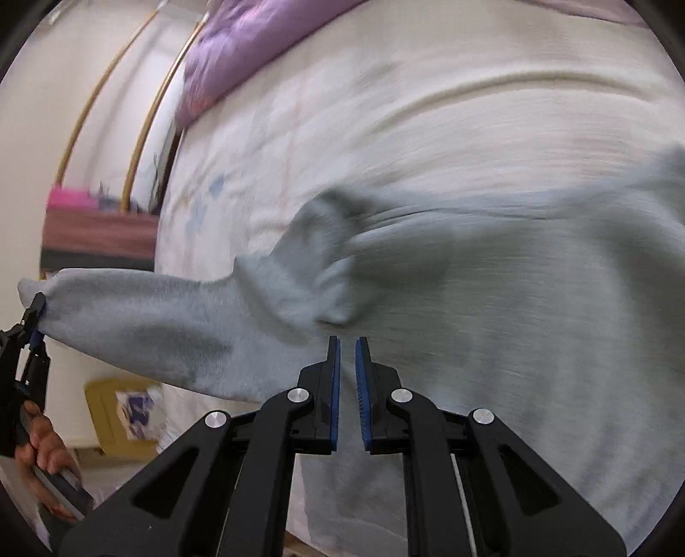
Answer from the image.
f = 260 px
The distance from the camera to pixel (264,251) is 31.8 centimetres.
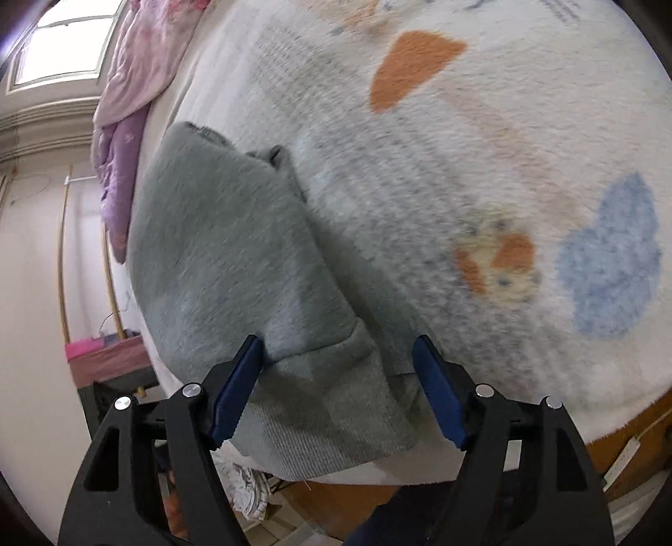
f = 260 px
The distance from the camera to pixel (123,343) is 111.6 centimetres.
